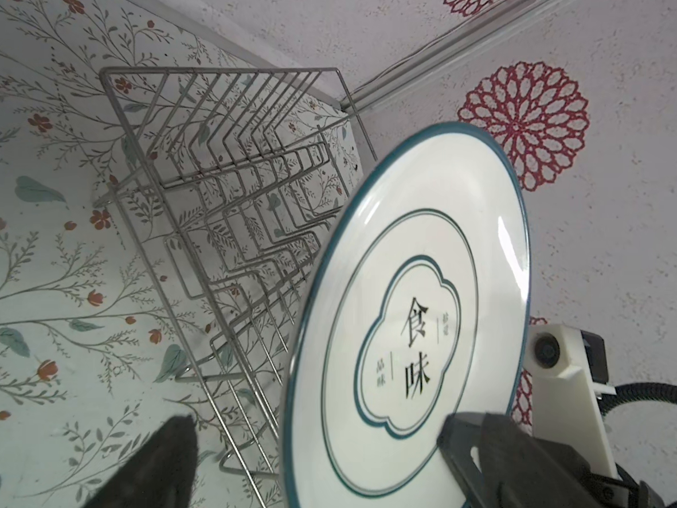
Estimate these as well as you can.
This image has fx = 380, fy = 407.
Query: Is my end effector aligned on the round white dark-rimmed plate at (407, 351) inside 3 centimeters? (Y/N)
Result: N
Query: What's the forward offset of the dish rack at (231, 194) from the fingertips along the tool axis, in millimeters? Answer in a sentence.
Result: The forward distance from the fingertips along the gripper's axis to the dish rack at (231, 194) is 350 millimeters.
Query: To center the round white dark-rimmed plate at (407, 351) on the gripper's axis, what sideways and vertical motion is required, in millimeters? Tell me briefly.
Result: The gripper should go 31 millimeters right and 38 millimeters down.
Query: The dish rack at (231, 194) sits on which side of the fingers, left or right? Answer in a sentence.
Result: In the photo, the dish rack at (231, 194) is found to the left of the gripper.
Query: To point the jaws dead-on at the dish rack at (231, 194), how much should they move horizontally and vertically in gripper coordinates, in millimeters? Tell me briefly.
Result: The gripper should go 119 millimeters left and 91 millimeters down.
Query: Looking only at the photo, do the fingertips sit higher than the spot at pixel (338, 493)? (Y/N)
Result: Y.
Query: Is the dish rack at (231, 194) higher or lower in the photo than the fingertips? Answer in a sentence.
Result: The dish rack at (231, 194) is higher in the photo.
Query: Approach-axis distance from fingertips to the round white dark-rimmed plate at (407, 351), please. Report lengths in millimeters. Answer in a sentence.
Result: The approach-axis offset between the TCP and the round white dark-rimmed plate at (407, 351) is 64 millimeters.
